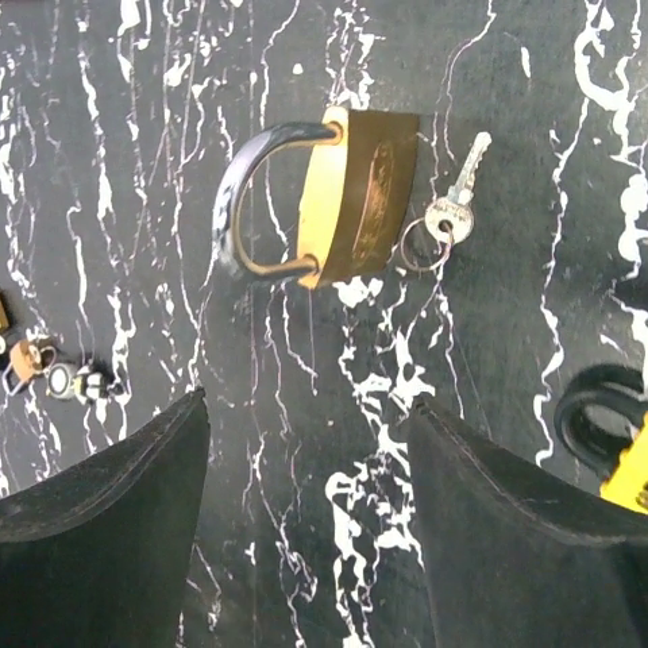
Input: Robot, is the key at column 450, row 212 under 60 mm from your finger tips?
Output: No.
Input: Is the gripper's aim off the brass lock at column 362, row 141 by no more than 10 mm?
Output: No.
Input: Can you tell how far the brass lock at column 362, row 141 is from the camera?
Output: 207 mm.
